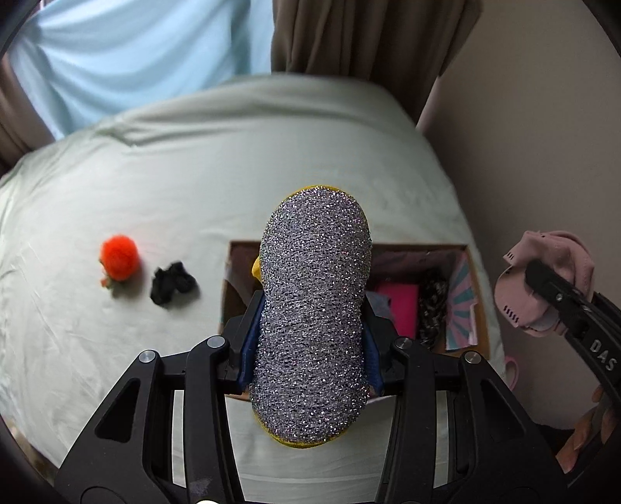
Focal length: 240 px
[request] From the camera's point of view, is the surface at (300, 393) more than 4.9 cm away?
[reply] Yes
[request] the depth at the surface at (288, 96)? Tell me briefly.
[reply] Close to 49.7 cm.
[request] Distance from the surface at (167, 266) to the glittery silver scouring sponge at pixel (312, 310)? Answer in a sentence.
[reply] I get 34.5 cm.
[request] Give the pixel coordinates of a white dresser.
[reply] This image doesn't seem to have a white dresser in it.
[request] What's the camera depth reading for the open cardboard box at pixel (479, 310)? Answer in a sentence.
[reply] The open cardboard box at pixel (479, 310) sits about 22.4 cm away.
